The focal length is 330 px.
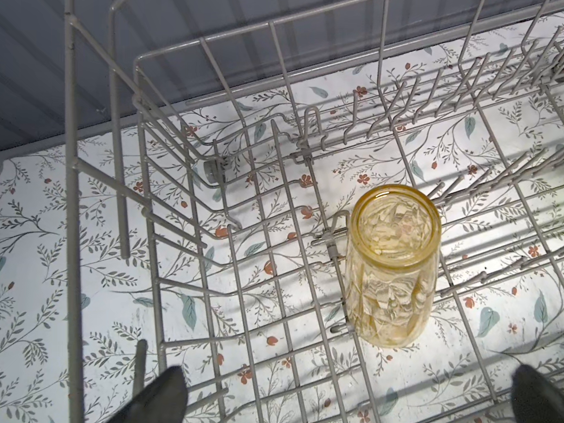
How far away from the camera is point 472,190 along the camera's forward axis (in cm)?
32.8

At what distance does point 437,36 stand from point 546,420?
0.502 m

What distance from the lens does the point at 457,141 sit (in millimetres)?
386

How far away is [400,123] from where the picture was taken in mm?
409

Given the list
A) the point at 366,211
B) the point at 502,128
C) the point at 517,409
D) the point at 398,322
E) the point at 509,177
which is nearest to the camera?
the point at 517,409

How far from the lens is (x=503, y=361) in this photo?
30.6 centimetres

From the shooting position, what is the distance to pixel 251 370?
362 millimetres

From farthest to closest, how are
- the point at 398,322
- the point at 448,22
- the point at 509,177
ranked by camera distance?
the point at 448,22 > the point at 509,177 > the point at 398,322

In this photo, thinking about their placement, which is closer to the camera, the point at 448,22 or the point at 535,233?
the point at 535,233

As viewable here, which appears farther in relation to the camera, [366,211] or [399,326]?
[399,326]

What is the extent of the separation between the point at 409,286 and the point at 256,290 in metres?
0.217

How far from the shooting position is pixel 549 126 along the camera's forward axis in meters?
0.365

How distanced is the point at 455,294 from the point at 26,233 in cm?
51.2

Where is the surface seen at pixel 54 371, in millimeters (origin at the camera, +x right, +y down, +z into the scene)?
(-234, 158, 413)

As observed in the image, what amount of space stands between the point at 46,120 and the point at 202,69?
22.6 centimetres

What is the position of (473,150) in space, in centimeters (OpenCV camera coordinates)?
(24.7, -7.3, 37.8)

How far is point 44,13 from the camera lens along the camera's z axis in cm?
38.9

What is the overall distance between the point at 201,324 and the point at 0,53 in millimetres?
357

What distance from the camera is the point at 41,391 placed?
0.410 meters

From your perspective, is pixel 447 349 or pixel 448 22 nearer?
pixel 447 349

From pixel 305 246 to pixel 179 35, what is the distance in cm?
28.7

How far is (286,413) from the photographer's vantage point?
342 millimetres

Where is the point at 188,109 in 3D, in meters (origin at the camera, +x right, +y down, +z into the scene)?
(-0.124, -0.136, 0.489)
